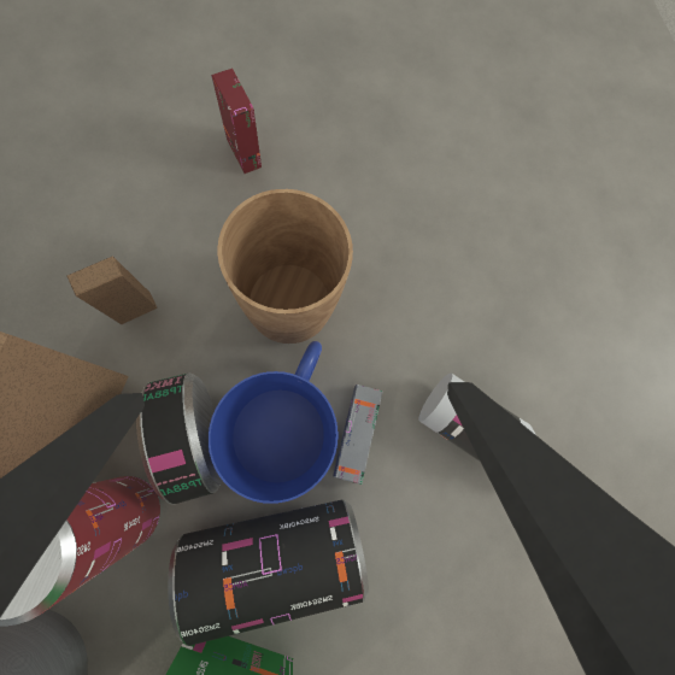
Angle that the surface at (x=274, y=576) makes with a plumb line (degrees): 85
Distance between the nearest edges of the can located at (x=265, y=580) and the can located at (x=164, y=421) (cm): 2.2
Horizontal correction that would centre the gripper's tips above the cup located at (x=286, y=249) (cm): 10.1
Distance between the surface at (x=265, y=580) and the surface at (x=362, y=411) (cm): 13.5
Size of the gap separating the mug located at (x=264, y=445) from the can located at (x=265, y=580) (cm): 1.5
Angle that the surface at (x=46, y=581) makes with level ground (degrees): 0
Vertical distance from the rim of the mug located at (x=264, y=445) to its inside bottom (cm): 6.9
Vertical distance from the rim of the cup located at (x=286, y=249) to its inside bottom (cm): 10.8
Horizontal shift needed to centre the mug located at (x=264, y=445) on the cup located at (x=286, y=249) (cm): 11.2
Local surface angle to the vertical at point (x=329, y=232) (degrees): 1
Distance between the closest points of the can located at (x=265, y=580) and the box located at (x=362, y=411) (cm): 1.5
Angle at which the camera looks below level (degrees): 76
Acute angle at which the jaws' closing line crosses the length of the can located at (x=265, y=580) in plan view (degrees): 9
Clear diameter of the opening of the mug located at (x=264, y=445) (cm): 7.9
